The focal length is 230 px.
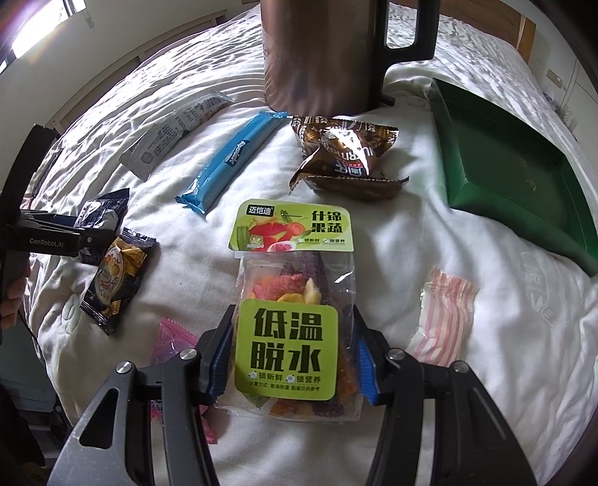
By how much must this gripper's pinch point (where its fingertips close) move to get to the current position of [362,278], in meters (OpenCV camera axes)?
(0.041, -0.020, 0.003)

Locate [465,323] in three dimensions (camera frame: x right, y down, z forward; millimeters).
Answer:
(113, 48, 113)

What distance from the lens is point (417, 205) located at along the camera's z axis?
5.90 inches

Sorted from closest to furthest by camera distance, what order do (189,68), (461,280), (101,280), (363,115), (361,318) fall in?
1. (361,318)
2. (461,280)
3. (101,280)
4. (363,115)
5. (189,68)

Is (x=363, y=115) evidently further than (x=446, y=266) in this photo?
Yes

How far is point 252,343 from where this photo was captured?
0.078 m

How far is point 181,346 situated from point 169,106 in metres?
0.314

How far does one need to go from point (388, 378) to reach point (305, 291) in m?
0.048

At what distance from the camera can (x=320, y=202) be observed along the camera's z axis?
156 mm

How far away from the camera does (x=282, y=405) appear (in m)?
0.075

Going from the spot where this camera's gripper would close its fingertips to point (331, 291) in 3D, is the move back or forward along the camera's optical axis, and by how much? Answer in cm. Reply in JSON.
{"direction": "back", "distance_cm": 3.2}

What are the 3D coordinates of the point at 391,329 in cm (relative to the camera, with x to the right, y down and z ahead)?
(5.8, 4.5, 11.9)

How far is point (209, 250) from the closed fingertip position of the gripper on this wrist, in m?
0.071

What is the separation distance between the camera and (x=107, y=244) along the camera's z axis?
17.3cm

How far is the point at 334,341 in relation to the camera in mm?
79

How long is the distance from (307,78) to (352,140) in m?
0.119

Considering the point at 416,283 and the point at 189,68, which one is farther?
the point at 189,68

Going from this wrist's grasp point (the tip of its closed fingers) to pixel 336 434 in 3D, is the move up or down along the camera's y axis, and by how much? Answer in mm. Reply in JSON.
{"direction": "down", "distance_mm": 65}

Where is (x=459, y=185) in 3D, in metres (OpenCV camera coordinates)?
(0.128, -0.049, 0.136)

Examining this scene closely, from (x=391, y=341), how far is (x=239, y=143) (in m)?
0.196

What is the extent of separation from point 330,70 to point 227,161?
14.6 centimetres

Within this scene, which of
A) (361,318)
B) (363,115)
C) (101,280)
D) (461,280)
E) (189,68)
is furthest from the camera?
(189,68)

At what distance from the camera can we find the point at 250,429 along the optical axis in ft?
0.338

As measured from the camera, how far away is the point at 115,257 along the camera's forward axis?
14.7 cm

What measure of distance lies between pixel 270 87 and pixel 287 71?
0.042 m

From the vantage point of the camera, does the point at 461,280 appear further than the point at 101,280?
No

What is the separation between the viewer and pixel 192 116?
0.217 m
